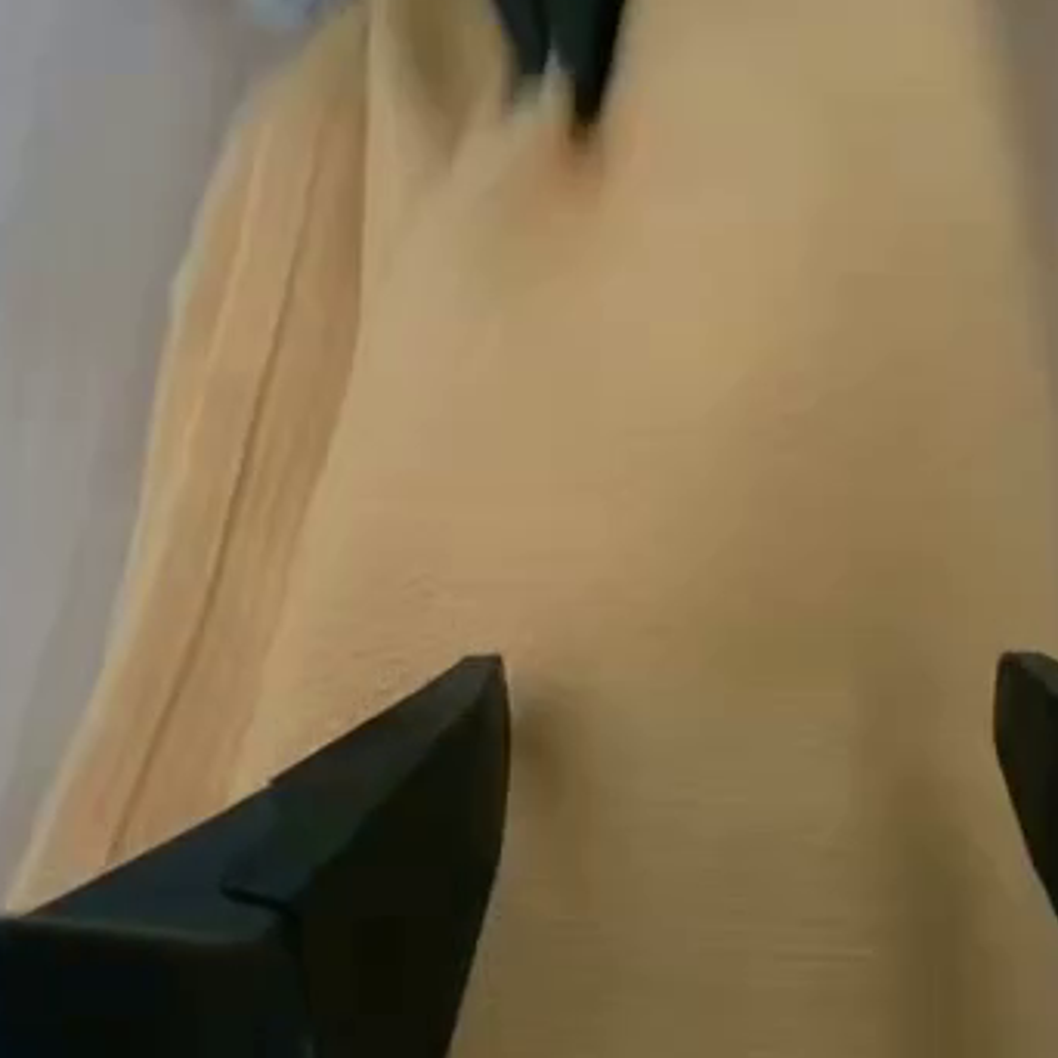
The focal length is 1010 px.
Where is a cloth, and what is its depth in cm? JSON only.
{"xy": [604, 403], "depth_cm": 16.0}
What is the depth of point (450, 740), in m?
0.085
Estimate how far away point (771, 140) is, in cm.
18.2
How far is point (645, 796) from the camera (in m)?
0.137
